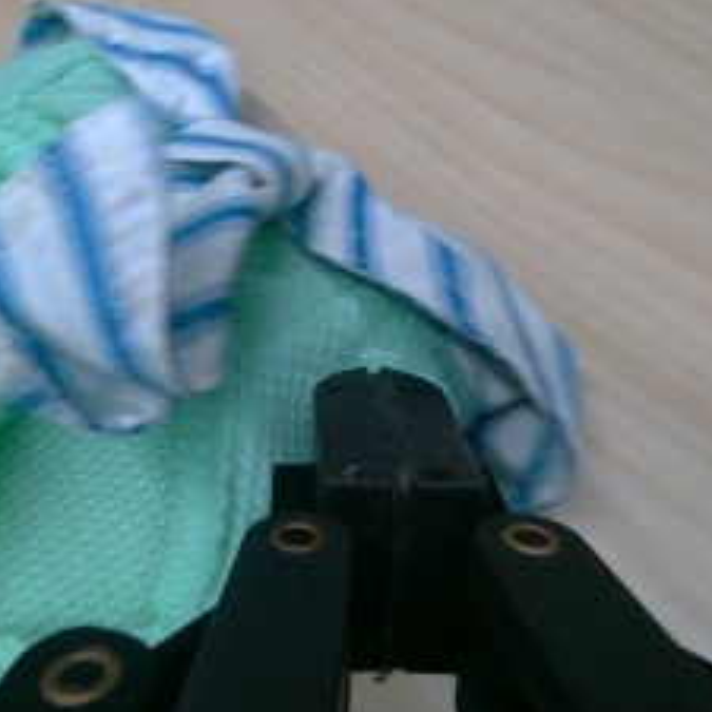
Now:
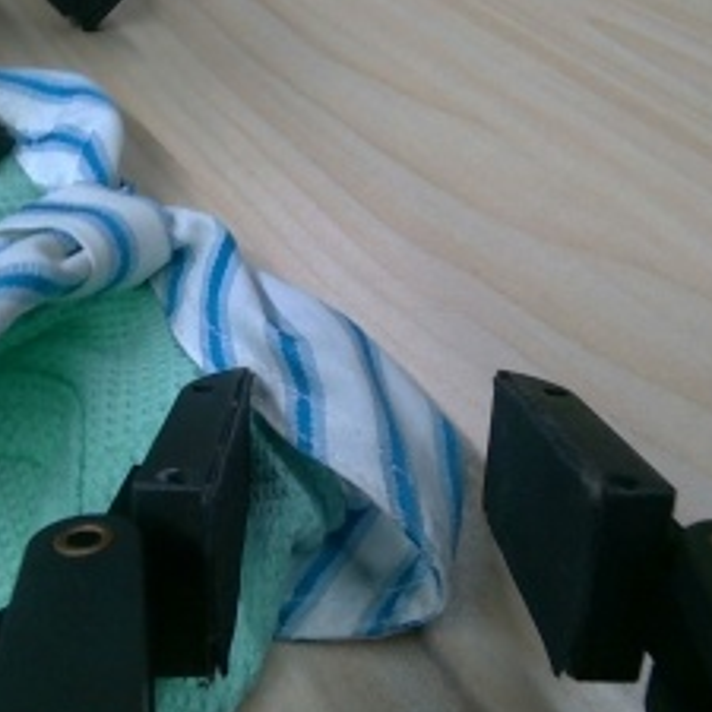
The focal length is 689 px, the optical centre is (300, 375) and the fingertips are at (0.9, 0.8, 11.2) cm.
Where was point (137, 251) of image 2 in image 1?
[296, 185]
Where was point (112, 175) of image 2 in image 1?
[239, 111]
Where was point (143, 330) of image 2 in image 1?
[272, 258]
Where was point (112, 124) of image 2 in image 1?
[229, 62]
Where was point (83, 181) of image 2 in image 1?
[221, 115]
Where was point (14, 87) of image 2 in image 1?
[106, 15]
